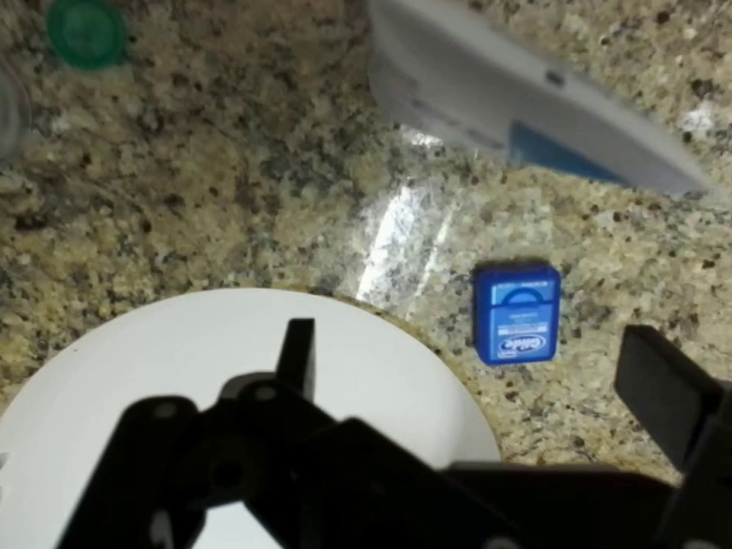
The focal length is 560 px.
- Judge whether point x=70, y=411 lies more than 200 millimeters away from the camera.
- Yes
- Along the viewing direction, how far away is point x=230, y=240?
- 280 millimeters
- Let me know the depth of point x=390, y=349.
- 307 millimeters
